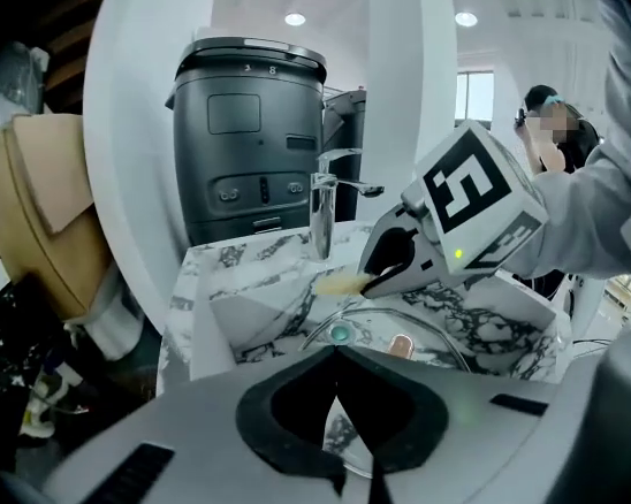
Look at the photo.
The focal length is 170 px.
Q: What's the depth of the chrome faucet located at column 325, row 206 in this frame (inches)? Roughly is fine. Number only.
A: 11
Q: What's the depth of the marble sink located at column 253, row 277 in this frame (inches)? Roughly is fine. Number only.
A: 11
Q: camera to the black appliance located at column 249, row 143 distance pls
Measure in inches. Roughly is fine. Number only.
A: 20
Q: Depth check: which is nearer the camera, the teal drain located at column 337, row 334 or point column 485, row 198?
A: point column 485, row 198
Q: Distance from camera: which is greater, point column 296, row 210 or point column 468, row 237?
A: point column 296, row 210
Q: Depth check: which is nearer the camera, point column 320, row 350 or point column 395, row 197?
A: point column 320, row 350
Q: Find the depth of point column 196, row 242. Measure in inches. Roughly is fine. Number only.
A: 23
